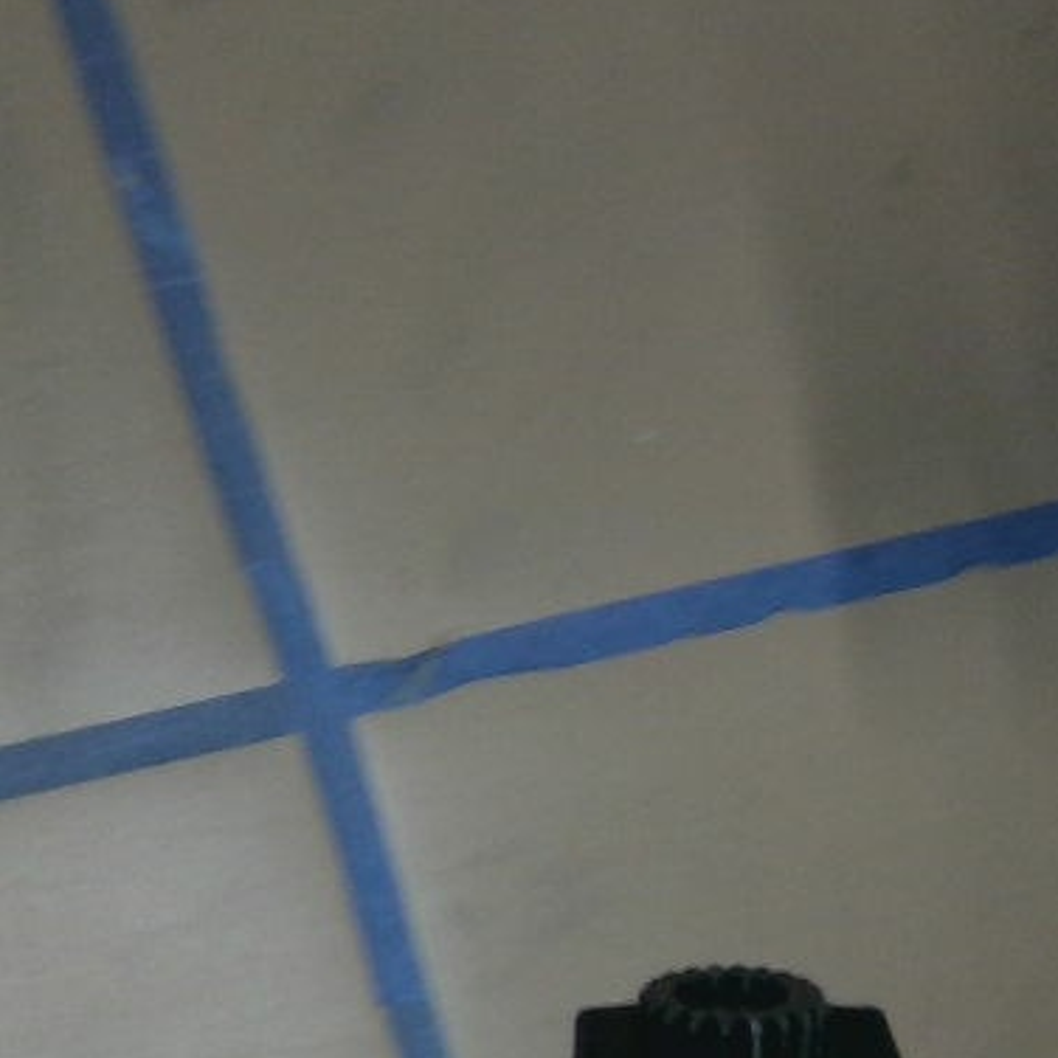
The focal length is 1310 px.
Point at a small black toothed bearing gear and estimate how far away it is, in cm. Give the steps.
Position in the image: (735, 1056)
Edge pixels: (648, 1046), (823, 1046)
Apparent size = 823 - 648 = 175 px
Real size: about 2.0 cm
Depth = focal length * real size / apparent size = 1310 * 2.0 / 175 = 15.0 cm
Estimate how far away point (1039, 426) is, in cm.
23.4
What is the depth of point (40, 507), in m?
0.231
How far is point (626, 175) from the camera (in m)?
0.223
